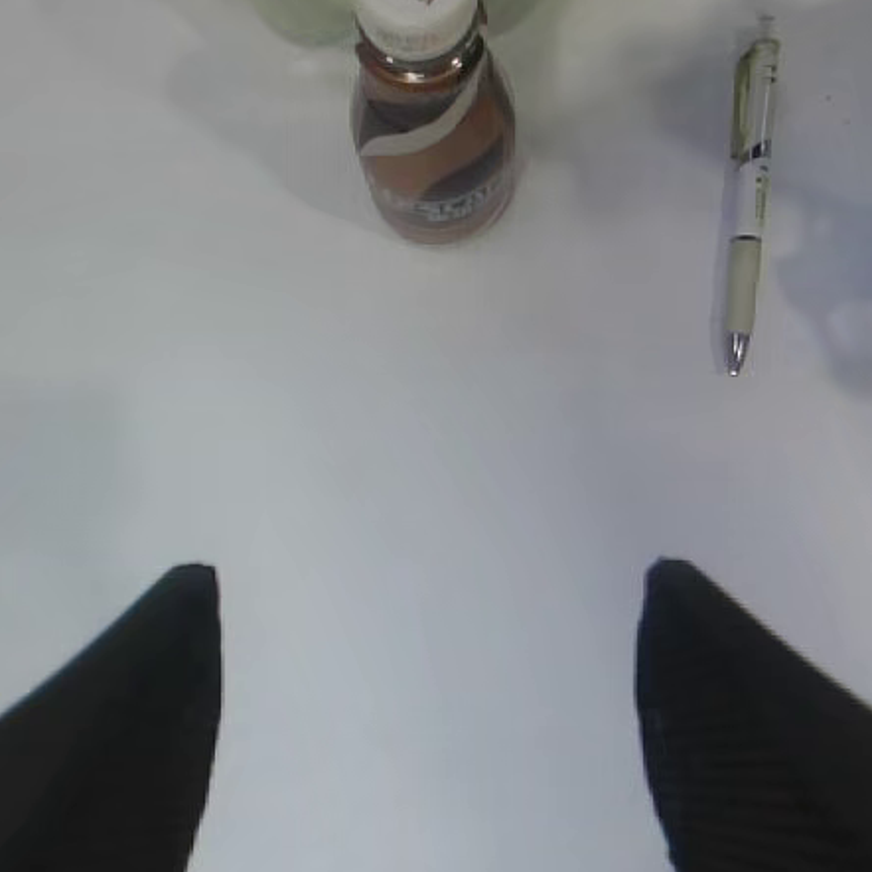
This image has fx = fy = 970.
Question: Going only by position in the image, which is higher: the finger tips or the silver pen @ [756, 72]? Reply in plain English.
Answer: In the image, the silver pen @ [756, 72] appears higher than the finger tips.

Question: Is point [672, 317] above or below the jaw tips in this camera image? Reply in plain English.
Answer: Point [672, 317] appears above the jaw tips in the camera image.

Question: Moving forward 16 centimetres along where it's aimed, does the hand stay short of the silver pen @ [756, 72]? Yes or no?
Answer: Yes.

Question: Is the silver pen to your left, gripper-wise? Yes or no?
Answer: No.

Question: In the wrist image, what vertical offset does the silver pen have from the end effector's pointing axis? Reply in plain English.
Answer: 5 centimetres up in the tool frame.

